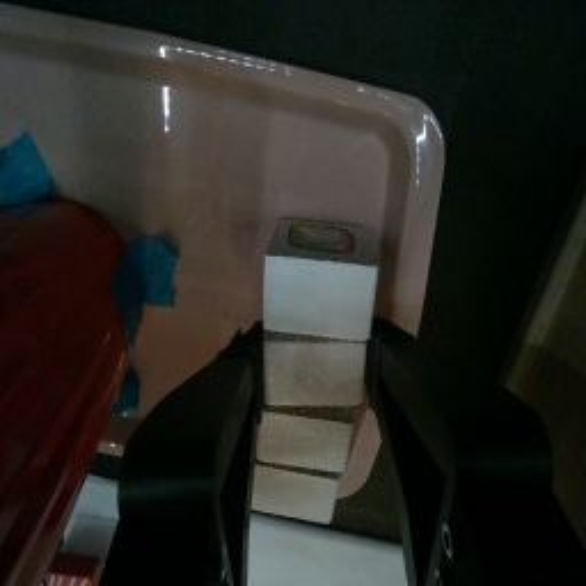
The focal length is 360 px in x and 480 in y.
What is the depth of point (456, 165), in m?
0.139
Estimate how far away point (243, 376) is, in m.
0.099
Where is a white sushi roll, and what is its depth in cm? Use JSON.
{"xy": [321, 287], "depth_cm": 11.9}
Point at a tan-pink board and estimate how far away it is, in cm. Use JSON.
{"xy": [252, 115], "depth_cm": 13.7}
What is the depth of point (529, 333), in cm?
15.3
